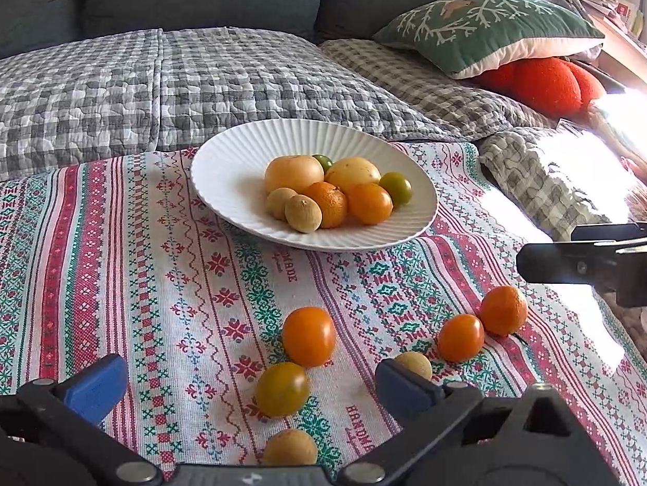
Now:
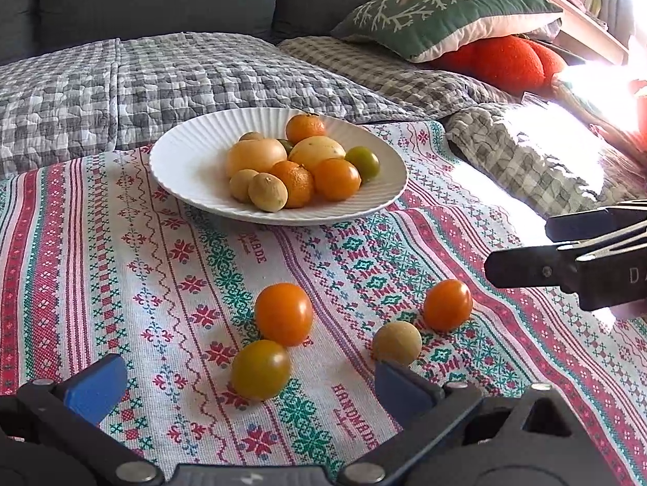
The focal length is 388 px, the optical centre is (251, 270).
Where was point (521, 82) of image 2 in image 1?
[558, 107]
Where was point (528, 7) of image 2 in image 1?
[571, 30]
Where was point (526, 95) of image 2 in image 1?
[562, 122]
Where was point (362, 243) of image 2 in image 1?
[388, 268]
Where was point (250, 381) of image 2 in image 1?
[274, 398]
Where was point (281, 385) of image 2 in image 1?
[301, 402]
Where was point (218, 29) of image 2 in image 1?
[261, 26]
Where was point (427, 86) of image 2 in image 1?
[465, 105]
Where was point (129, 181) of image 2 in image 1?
[169, 185]
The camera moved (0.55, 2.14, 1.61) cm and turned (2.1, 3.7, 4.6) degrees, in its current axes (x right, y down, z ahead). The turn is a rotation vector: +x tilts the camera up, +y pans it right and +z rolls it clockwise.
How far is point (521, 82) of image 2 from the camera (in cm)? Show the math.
In image 1: (558, 107)
Lens distortion: too large to triangulate
Depth by eye ≈ 49.2 cm
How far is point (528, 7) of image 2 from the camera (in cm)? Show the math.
In image 1: (571, 30)
Lens distortion: too large to triangulate
Depth by eye ≈ 42.7 cm
